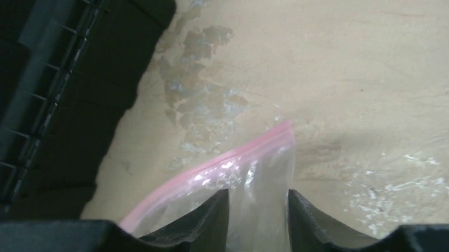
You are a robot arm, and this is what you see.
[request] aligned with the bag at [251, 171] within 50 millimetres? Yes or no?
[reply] no
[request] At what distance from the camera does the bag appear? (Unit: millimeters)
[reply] 256
